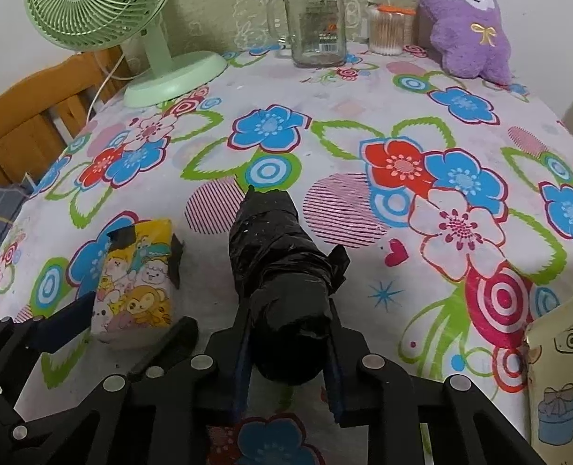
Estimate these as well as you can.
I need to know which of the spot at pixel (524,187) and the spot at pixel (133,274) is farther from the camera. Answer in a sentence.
My answer is the spot at pixel (524,187).
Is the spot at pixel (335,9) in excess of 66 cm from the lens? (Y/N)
N
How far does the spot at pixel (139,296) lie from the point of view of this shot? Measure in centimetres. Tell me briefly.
13 cm from the camera.
